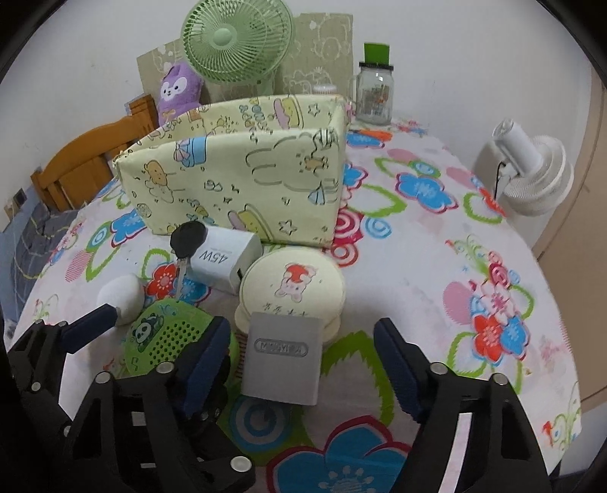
Does the surface at (384, 302) appear closer to the camera than the surface at (415, 132) in this picture? -> yes
Could you estimate how far the surface at (340, 129) is from the camera? Round it. Say it as you would aloud. -> thirteen centimetres
Of the two, the surface at (302, 222) and the surface at (272, 318), which is closest to the camera? -> the surface at (272, 318)
Of the two, the surface at (450, 134) and the surface at (181, 151), which one is farther back? -> the surface at (450, 134)
How much distance lies between the surface at (415, 132) and the surface at (450, 134), point to point? Round it. Say it as you would aloud. -> twenty-seven centimetres
How much is the distance from the surface at (340, 129) to the surface at (302, 222)? Round it. Say it as you would aloud. -> seven centimetres
